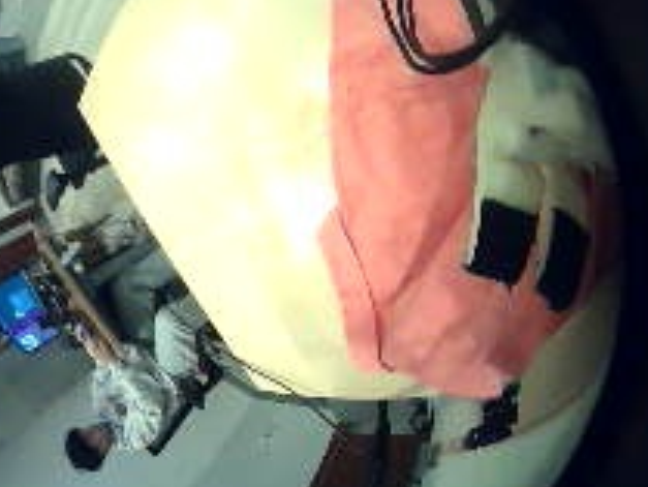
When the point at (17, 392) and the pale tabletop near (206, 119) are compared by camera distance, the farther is the point at (17, 392).
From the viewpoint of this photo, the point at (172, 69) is 8.3in away.
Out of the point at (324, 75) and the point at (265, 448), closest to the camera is the point at (324, 75).
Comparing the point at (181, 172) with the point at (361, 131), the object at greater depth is the point at (181, 172).
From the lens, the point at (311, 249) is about 11.8in away.
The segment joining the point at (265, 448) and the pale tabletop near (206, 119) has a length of 83.4in.
